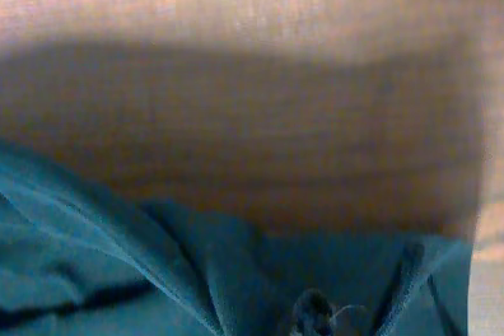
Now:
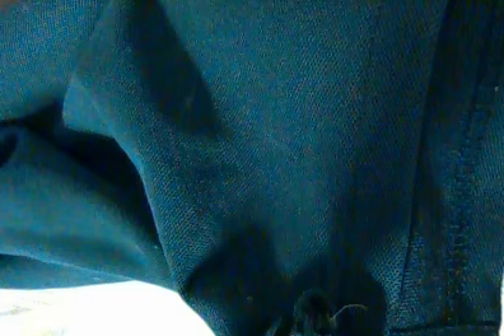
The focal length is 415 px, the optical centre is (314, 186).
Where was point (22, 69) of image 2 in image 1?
[145, 280]
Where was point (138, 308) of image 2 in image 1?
out of view
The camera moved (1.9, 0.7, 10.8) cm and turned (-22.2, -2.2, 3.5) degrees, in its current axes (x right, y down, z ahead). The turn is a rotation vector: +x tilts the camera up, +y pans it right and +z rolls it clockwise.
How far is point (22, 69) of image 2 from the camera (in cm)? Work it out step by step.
Same point in image 1: (145, 280)
Lens distortion: small
Corrected for the turn = (145, 280) rotated by (22.2, 2.2, -3.5) degrees = (167, 126)
Disparity in x = 167 - 22 = 145 px
Pixels from centre = 167 - 314 = -147 px
Depth = (focal length × move right - pixels from centre × move ahead) / disparity = (415 × 1.9 - (-147) × 10.8) / 145 = (788.5 - (-1587.6)) / 145 = 2376.1 / 145 = 16.4 cm
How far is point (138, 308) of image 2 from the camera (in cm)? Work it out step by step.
Same point in image 1: out of view, so can't triangulate
Estimated depth ≈ 27.2 cm
